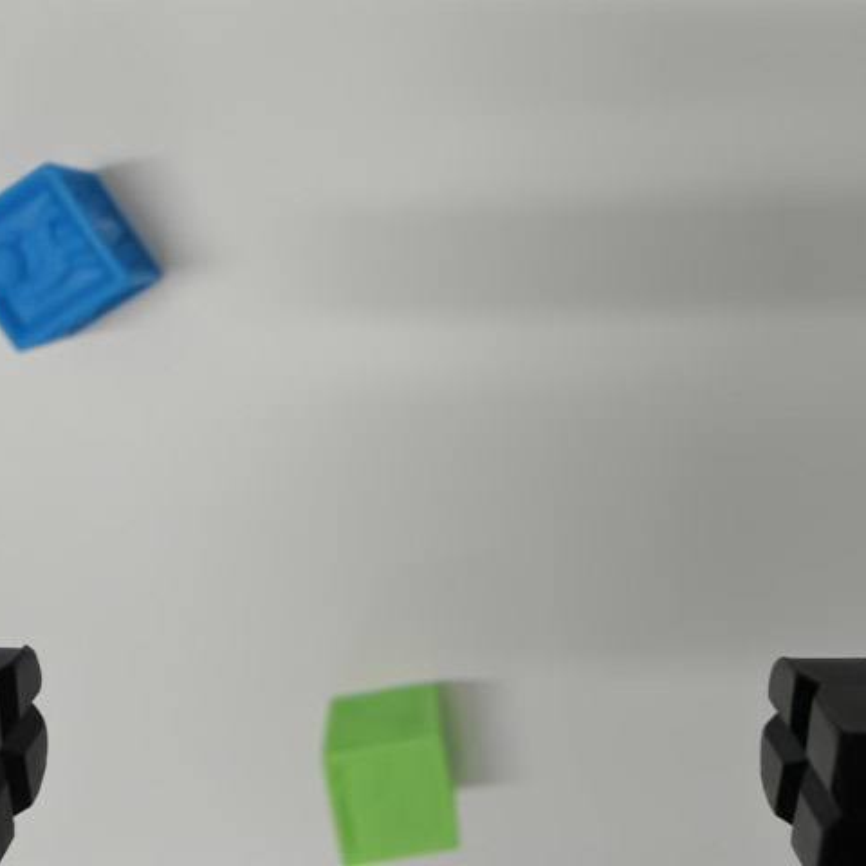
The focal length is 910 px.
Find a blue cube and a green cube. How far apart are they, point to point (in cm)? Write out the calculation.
Blue cube: at (51, 253), depth ≈ 36.2 cm
Green cube: at (386, 762), depth ≈ 39.9 cm
Difference in the image plane ≈ 25.1 cm
Depth difference = 39.9 − 36.2 = 3.7 cm
Total distance = √(difference in the image plane² + depth difference²) = √(25.1² + 3.7²) = 25.4 cm
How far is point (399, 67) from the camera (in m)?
0.395
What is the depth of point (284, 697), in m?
0.446
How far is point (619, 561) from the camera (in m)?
0.435
